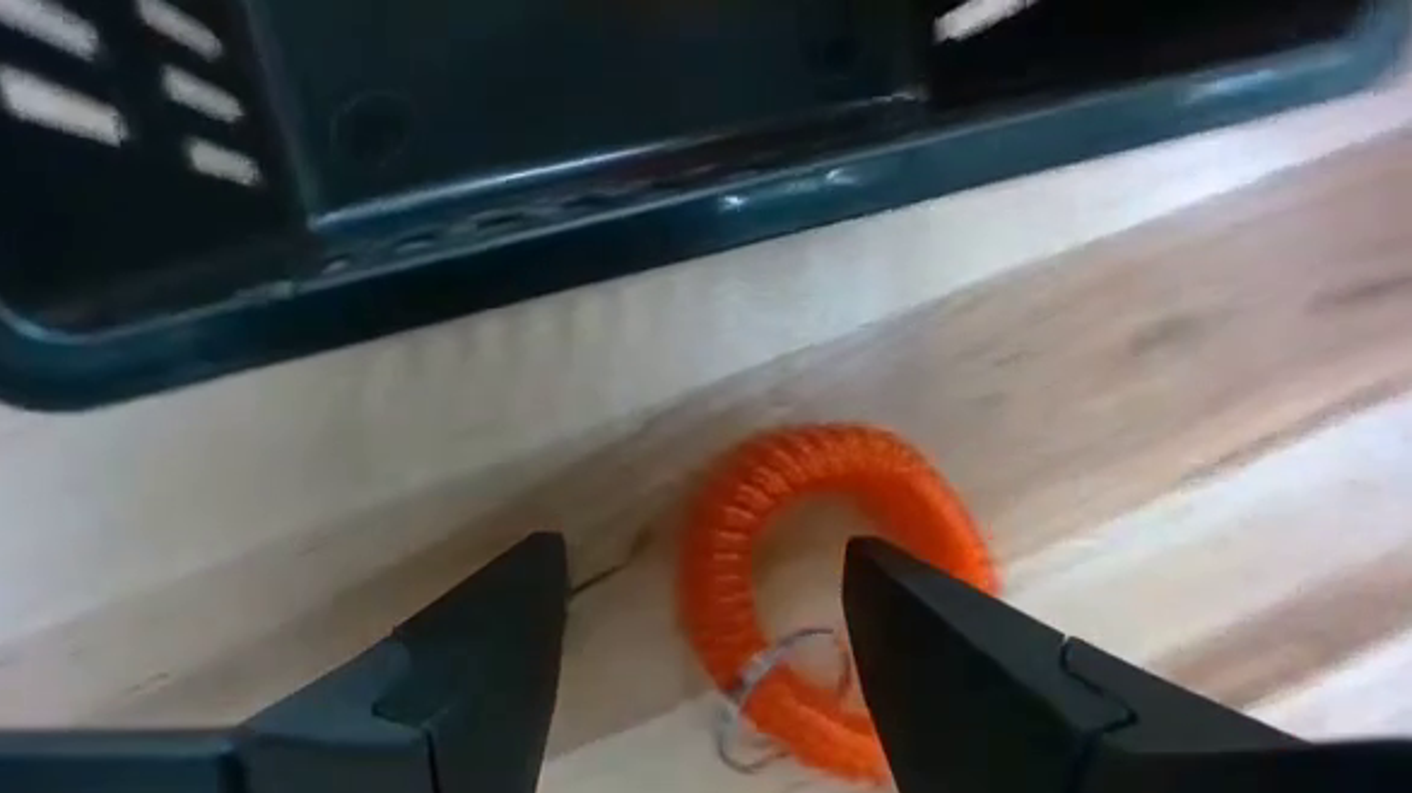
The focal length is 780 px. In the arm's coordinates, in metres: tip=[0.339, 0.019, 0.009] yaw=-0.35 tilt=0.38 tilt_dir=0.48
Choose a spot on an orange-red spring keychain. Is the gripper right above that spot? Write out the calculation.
Orange-red spring keychain: at (851, 461)
Where the gripper would land: (712, 573)
Gap right in the picture ~ 0.022 m
Gap up in the picture ~ 0.015 m
Picture right, in the arm's axes = (cos(yaw), sin(yaw)) = (cos(-0.35), sin(-0.35)) = (0.939, -0.343)
Picture up, in the arm's axes = (-sin(yaw), cos(yaw)) = (0.343, 0.939)
Move = gap right * picture right + gap up * picture up = 0.022 * (0.939, -0.343) + 0.015 * (0.343, 0.939) = (0.026, 0.007) m
New position = tip + move = (0.339, 0.019) + (0.026, 0.007) = (0.365, 0.026) m
Distance to move = sqrt(0.026**2 + 0.007**2) = 0.027 m
Lined up (within 0.02 m)? 0.027 >= 0.02, so no
